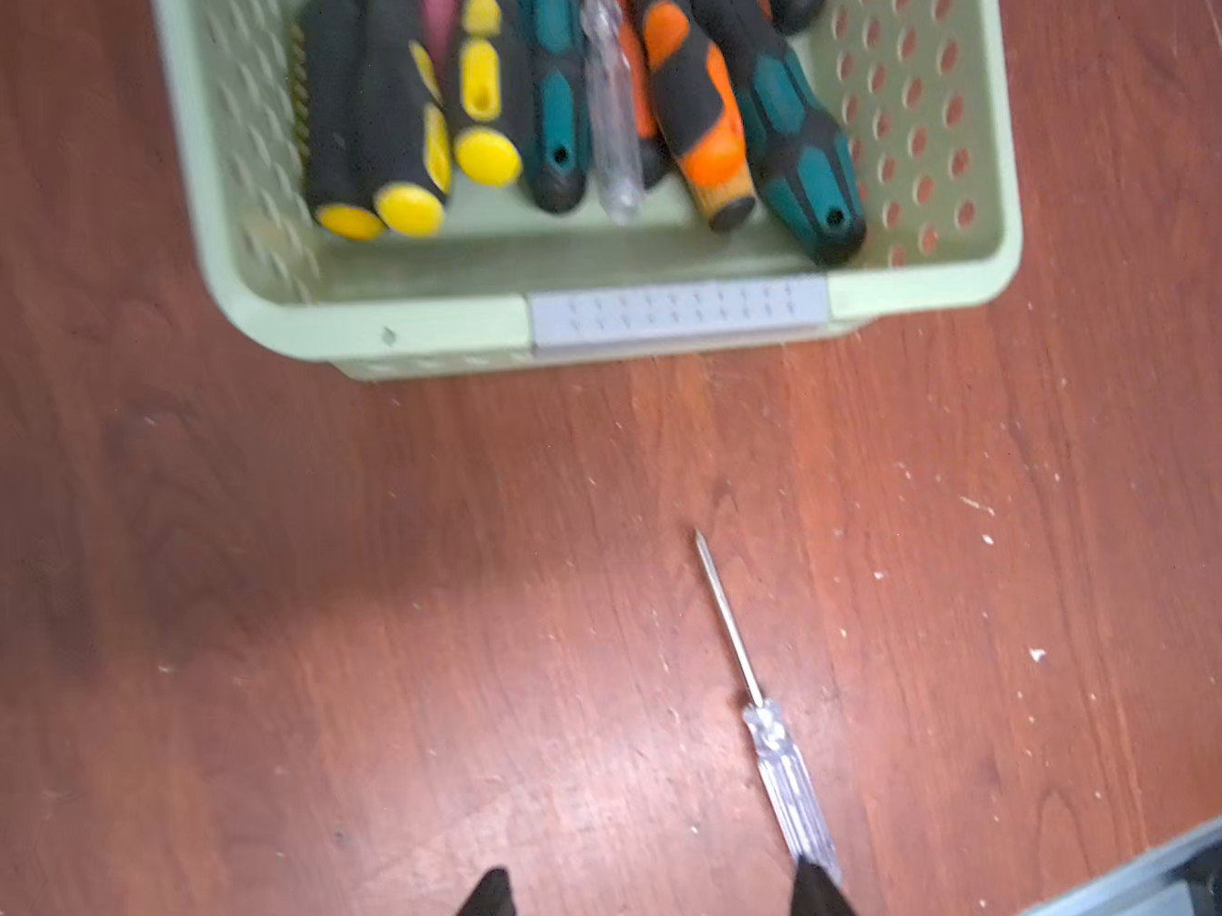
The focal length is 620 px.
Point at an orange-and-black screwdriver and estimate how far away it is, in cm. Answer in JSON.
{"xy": [686, 69], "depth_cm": 20.2}
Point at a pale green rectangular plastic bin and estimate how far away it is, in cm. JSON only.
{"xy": [912, 88], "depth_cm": 21.5}
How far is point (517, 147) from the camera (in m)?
0.180
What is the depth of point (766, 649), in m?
0.250
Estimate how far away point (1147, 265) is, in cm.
30.1
